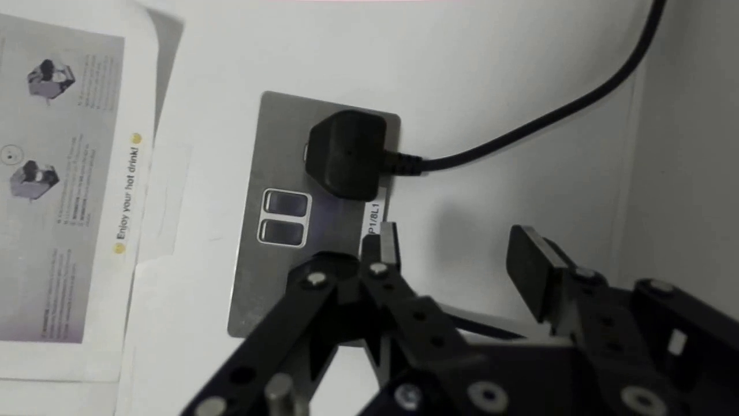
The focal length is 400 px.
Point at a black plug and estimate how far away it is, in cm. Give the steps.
Location: (347, 156)
Edges: (325, 188), (385, 132)
Size in pixels = sqrt((385 - 325)^2 + (188 - 132)^2) = 82 px
Actual size: about 4.7 cm
Depth = focal length * actual size / size in pixels = 400 * 4.7 / 82 = 22.9 cm
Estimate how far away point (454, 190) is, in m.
0.259
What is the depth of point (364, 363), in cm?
25.2
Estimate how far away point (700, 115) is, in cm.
24.2
